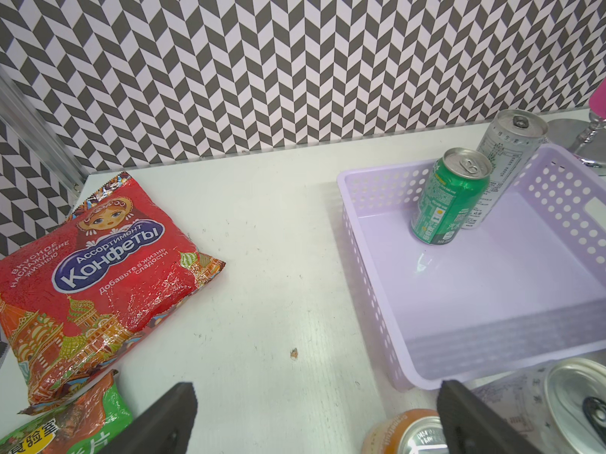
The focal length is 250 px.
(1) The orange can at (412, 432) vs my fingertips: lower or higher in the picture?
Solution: Lower.
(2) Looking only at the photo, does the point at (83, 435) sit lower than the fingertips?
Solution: Yes.
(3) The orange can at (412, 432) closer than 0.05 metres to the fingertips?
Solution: No.
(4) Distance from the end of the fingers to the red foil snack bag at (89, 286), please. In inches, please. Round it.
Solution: Approximately 13 inches.
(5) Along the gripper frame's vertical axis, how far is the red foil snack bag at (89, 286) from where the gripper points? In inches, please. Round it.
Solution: 4 inches down.
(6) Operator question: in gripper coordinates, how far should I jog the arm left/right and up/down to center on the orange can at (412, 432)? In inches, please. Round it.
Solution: 3 inches right and 3 inches down.
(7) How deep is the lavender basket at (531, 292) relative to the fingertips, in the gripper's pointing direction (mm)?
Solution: Approximately 208 millimetres.
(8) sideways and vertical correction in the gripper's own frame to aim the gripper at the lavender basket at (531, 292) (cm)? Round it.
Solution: 29 centimetres right and 11 centimetres down.
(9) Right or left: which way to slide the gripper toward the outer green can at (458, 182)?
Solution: Right.
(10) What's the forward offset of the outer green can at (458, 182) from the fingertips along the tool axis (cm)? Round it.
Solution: Approximately 23 centimetres.
